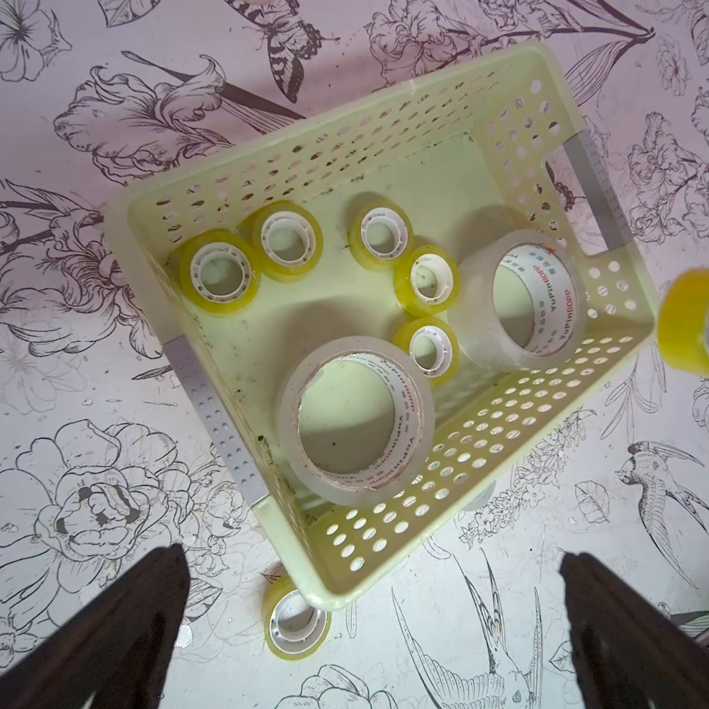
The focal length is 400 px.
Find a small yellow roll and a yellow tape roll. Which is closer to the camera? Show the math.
Small yellow roll: pixel (425, 276), depth ≈ 31.2 cm
Yellow tape roll: pixel (705, 343), depth ≈ 17.8 cm
Compare the depths: 17.8 < 31.2
Closer: yellow tape roll
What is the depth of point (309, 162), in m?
0.236
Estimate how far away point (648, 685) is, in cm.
6.7
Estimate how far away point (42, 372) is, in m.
0.226
